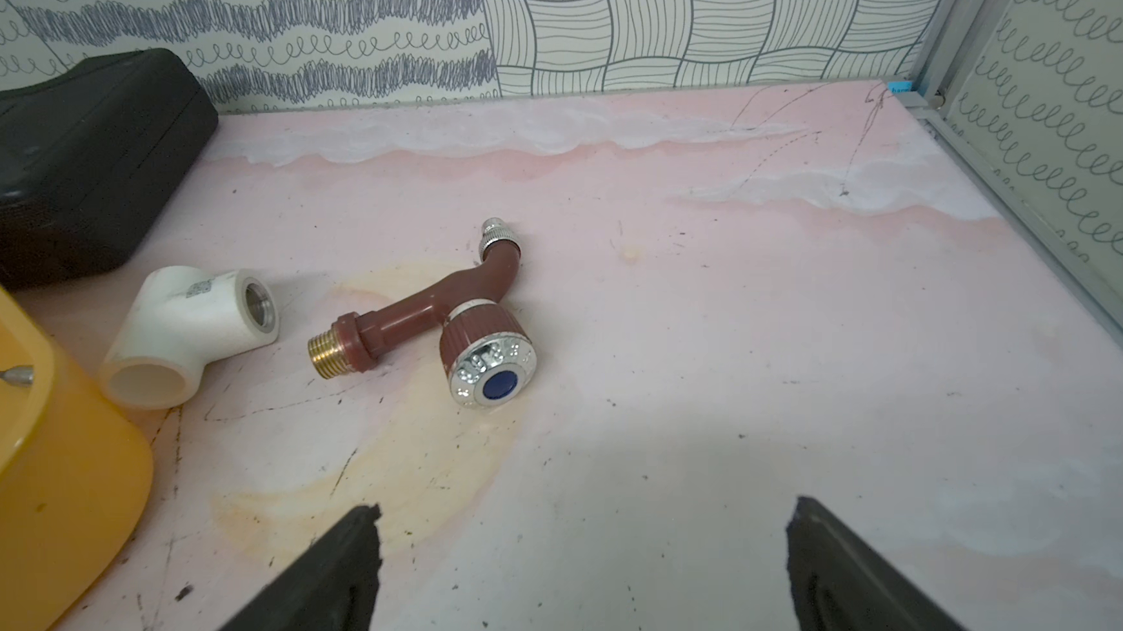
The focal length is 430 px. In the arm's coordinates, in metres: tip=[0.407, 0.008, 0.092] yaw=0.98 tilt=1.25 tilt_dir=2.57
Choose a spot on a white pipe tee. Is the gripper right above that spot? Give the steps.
White pipe tee: at (179, 329)
Going straight down, the gripper lands at: (592, 601)
Error right in the picture ≈ -0.186 m
Error up in the picture ≈ 0.089 m
Picture right, in the arm's axes = (cos(yaw), sin(yaw)) = (cos(0.98), sin(0.98)) = (0.557, 0.830)
Picture up, in the arm's axes = (-sin(yaw), cos(yaw)) = (-0.830, 0.557)
Move = error right * picture right + error up * picture up = -0.186 * (0.557, 0.830) + 0.089 * (-0.830, 0.557) = (-0.177, -0.105) m
New position = tip + move = (0.407, 0.008) + (-0.177, -0.105) = (0.230, -0.097) m
Length of the move = sqrt((-0.177)^2 + (-0.105)^2) = 0.206 m
Lined up (within 0.02 m)? 0.206 >= 0.02, so no
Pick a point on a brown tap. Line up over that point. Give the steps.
Brown tap: at (447, 306)
Going straight down, the gripper lands at: (592, 601)
Error right in the picture ≈ -0.068 m
Error up in the picture ≈ 0.105 m
Picture right, in the arm's axes = (cos(yaw), sin(yaw)) = (cos(0.98), sin(0.98)) = (0.557, 0.830)
Picture up, in the arm's axes = (-sin(yaw), cos(yaw)) = (-0.830, 0.557)
Move = error right * picture right + error up * picture up = -0.068 * (0.557, 0.830) + 0.105 * (-0.830, 0.557) = (-0.125, 0.002) m
New position = tip + move = (0.407, 0.008) + (-0.125, 0.002) = (0.282, 0.010) m
Length of the move = sqrt((-0.125)^2 + 0.002^2) = 0.125 m
Lined up before moving (within 0.02 m)? 0.125 >= 0.02, so no
